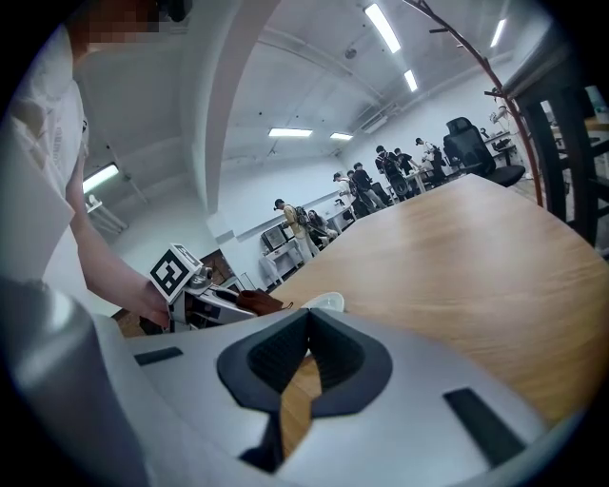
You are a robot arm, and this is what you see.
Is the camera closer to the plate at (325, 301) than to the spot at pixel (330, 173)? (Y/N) Y.
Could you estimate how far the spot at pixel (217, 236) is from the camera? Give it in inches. 99.8 inches.
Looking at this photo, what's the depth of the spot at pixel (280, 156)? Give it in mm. 3622 millimetres.
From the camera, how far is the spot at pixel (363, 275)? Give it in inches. 12.2 inches.
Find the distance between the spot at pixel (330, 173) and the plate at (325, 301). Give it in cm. 524.5 centimetres.
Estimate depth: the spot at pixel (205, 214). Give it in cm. 250.7 centimetres.
